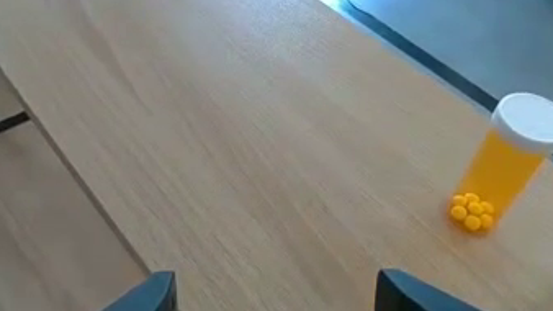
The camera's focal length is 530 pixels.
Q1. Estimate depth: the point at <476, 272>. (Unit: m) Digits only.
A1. 0.226

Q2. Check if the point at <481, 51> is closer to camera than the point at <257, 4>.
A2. no

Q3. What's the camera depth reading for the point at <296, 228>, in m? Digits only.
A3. 0.231

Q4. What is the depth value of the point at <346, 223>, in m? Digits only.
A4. 0.236

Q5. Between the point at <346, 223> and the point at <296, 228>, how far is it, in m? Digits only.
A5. 0.022

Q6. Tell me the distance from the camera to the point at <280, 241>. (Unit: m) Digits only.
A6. 0.226

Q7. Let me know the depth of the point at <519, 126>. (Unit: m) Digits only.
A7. 0.199

